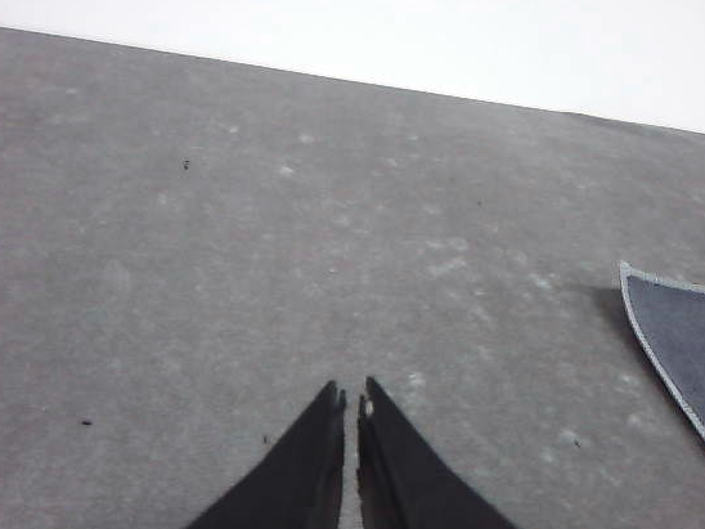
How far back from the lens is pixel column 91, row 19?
0.644m

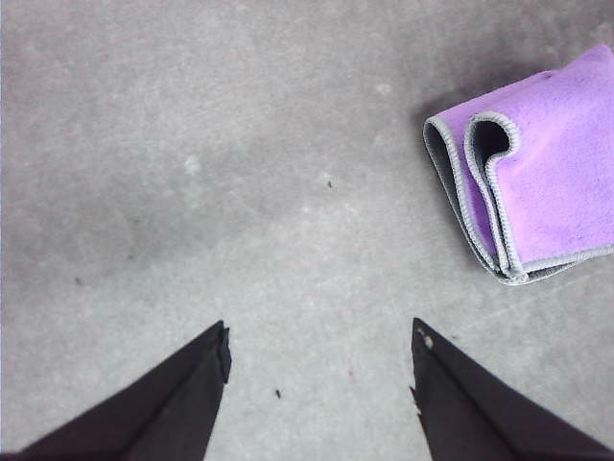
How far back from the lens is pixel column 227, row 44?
0.262m

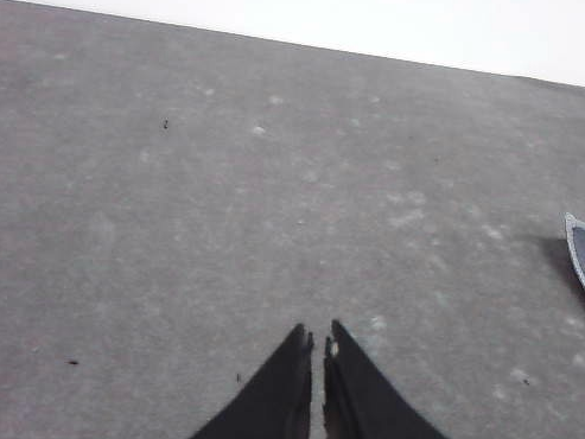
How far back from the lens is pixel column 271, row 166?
0.425m

